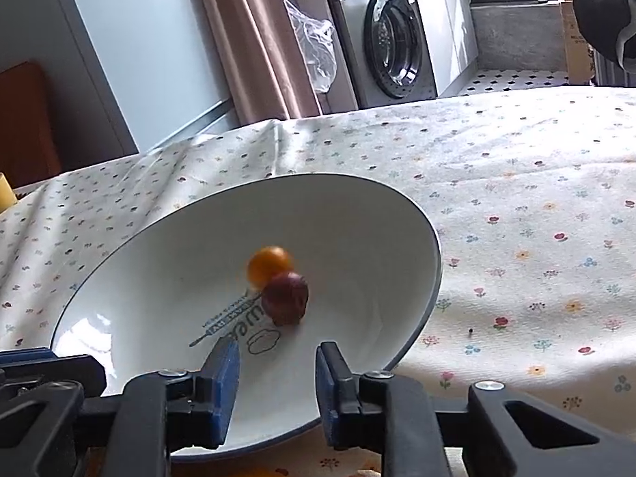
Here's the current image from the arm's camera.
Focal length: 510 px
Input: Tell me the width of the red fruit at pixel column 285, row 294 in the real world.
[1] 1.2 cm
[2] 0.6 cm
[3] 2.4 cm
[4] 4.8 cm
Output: [3] 2.4 cm
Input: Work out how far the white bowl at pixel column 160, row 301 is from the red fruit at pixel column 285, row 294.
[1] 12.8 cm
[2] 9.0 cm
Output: [2] 9.0 cm
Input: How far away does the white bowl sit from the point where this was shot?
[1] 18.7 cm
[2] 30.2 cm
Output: [2] 30.2 cm
